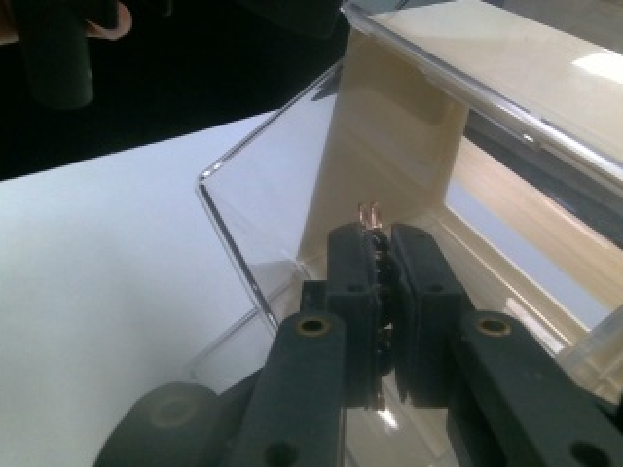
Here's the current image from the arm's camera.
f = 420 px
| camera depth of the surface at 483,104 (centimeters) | 11.2 |
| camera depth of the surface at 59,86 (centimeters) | 18.7 |
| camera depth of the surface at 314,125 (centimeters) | 18.2 |
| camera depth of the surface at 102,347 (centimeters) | 34.7 |
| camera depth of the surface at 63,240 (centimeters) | 42.9 |
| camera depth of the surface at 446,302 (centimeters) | 7.1 |
